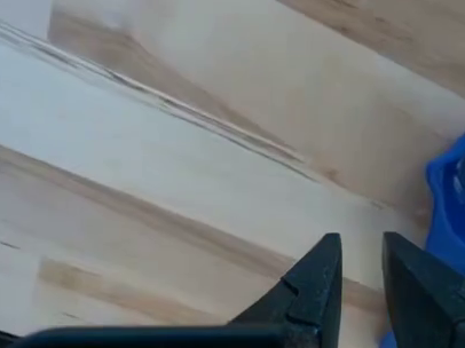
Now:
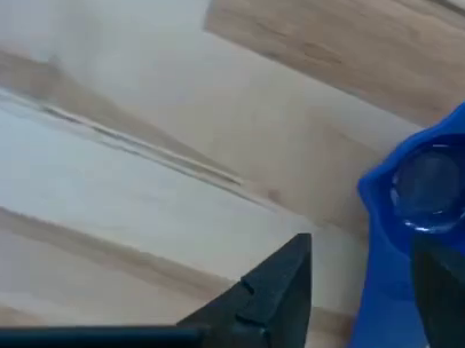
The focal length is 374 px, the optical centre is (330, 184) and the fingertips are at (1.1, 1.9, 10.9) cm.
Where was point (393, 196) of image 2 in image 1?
[455, 182]
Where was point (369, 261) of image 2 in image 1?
[426, 246]
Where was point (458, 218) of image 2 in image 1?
out of view
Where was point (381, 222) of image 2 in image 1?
[445, 209]
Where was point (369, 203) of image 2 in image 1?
[435, 190]
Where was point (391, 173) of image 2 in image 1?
[457, 160]
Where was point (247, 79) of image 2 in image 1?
[317, 55]
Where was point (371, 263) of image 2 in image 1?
[428, 249]
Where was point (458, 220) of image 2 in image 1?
out of view
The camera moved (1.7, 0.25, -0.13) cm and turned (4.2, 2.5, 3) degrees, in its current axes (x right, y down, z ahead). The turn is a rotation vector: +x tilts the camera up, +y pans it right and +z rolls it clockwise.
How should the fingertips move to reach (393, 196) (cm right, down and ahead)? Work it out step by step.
Match in image 1: (455, 182)
Lens distortion: small
With the camera's turn undone = (455, 182) rotated by (-4.2, -2.5, -3) degrees = (438, 203)
Shift in x = 438 − 393 = 45 px
Pixels from centre = 438 − 330 = 108 px
Depth = (focal length × move right − pixels from centre × move ahead) ÷ shift = (374 × 1.7 − 108 × (-0.13)) ÷ 45 = (635.8 − (-14.04)) ÷ 45 = 649.84 ÷ 45 = 14.4 cm
Right of the camera = (x − centre x) × depth ÷ focal length = (393 − 330) × 14.4 ÷ 374 = 2.4 cm
Down from the camera = (y − centre y) × depth ÷ focal length = (196 − 184) × 14.4 ÷ 374 = 0.5 cm
From the fingertips = (right, down, depth) − fingertips = (2.4, 0.5, 14.4) − (1.1, 1.9, 10.9) = (1.3, -1.4, 3.5) cm
Would the fingertips close on that exact spot? no
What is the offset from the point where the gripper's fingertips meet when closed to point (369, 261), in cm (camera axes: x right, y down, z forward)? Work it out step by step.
Match in image 1: (426, 246)
Lens distortion: small
With the camera's turn undone = (426, 246) rotated by (-4.2, -2.5, -3) degrees = (414, 269)
Shift in x = 414 − 369 = 45 px
Pixels from centre = 414 − 330 = 84 px
Depth = (focal length × move right − pixels from centre × move ahead) ÷ shift = (374 × 1.7 − 84 × (-0.13)) ÷ 45 = (635.8 − (-10.92)) ÷ 45 = 646.72 ÷ 45 = 14.4 cm
Right of the camera = (x − centre x) × depth ÷ focal length = (369 − 330) × 14.4 ÷ 374 = 1.5 cm
Down from the camera = (y − centre y) × depth ÷ focal length = (261 − 184) × 14.4 ÷ 374 = 3.0 cm
From the fingertips = (right, down, depth) − fingertips = (1.5, 3.0, 14.4) − (1.1, 1.9, 10.9) = (0.4, 1.1, 3.5) cm
Would the fingertips close on that exact spot? no
